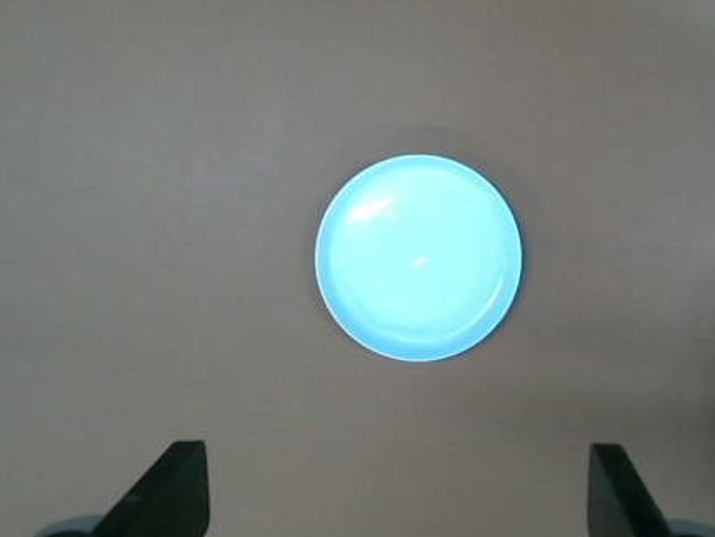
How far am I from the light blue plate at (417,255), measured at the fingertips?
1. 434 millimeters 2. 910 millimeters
1. 434 millimeters
